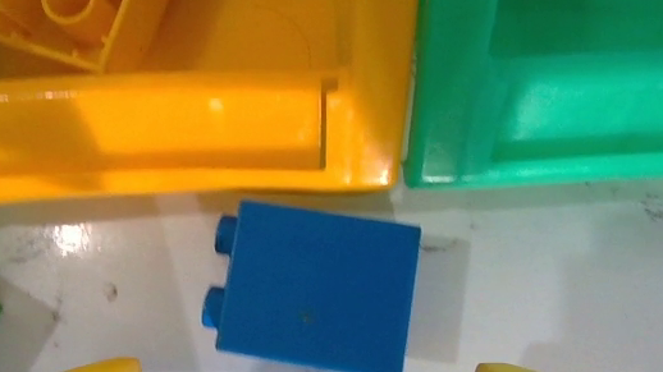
need width of the blue lego at pixel column 319, row 292
A: 0.038 m B: 0.021 m
Answer: A
Between the blue lego at pixel column 319, row 292 and the yellow-orange bin, what's closest to the camera?
A: the yellow-orange bin B: the blue lego
Answer: B
What distance separates the yellow-orange bin at pixel column 296, row 4 from the blue lego at pixel column 319, row 292?
A: 0.048 m B: 0.140 m C: 0.082 m
Answer: C
